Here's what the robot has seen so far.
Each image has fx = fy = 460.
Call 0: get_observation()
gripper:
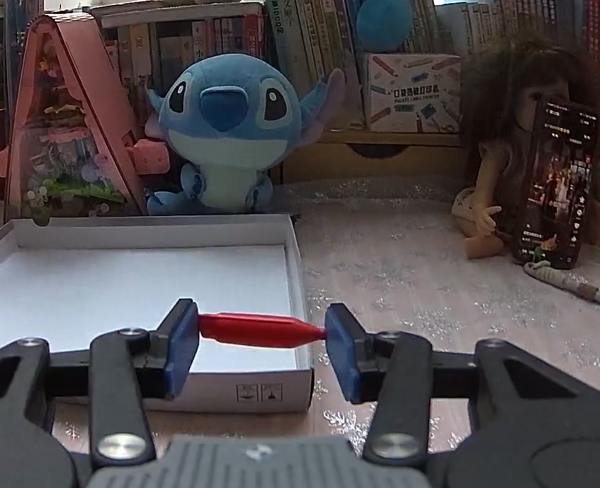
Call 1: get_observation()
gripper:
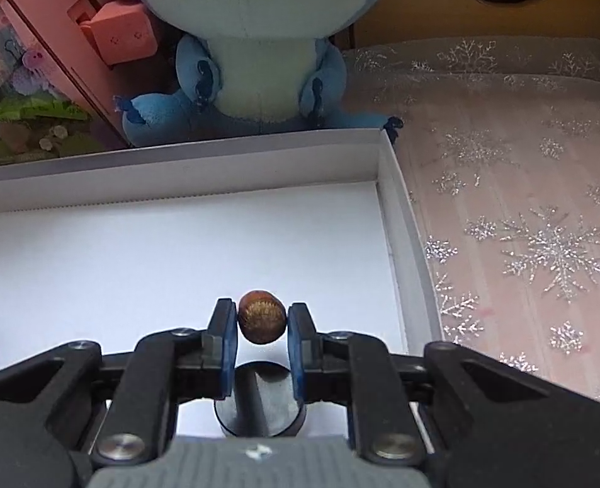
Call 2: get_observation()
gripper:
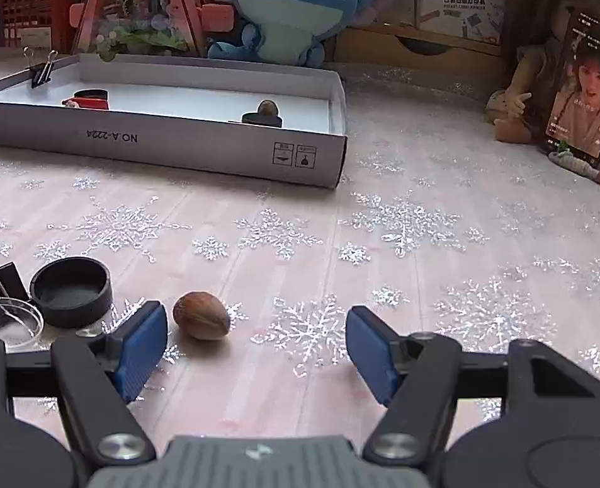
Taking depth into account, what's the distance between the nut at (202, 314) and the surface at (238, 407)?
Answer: about 39 mm
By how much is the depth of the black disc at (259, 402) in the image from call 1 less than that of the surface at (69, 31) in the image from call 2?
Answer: 417 mm
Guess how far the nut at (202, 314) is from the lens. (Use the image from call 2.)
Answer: about 171 mm
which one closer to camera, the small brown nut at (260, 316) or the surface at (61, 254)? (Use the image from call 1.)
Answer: the small brown nut at (260, 316)
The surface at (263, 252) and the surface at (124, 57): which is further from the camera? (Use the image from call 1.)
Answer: the surface at (124, 57)
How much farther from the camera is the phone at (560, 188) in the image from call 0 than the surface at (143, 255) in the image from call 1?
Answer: 194 mm
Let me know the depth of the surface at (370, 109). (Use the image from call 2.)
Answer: about 485 mm
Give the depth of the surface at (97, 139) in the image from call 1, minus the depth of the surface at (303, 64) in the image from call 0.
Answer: -312 mm
